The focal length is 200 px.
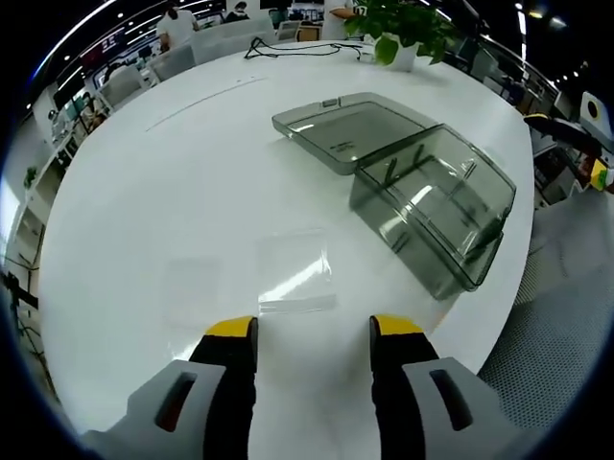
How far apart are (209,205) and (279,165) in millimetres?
79

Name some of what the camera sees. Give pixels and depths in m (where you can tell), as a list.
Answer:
- fainter sheet [192,292]: 0.129 m
- clear divider sheet [295,271]

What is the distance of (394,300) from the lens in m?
0.13

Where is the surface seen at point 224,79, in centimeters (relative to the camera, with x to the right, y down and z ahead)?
(-22.9, -39.1, 38.2)

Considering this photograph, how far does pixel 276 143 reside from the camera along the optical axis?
0.703 feet

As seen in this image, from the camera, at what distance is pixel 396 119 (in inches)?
8.27

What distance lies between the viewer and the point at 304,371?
0.346 ft

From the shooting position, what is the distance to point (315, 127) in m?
0.19

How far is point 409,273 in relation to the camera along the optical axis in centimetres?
13.8

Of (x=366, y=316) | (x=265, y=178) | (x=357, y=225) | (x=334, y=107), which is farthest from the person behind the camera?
(x=334, y=107)

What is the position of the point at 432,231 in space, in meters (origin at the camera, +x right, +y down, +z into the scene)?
(0.106, 0.002, 0.156)

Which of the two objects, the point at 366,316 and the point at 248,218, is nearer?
the point at 366,316

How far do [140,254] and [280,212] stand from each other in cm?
14.6

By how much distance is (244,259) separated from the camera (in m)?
0.14

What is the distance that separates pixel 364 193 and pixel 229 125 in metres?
0.22

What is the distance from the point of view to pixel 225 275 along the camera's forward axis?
0.14 metres

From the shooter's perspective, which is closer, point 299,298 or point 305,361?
point 305,361

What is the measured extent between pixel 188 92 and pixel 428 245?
58.5 cm
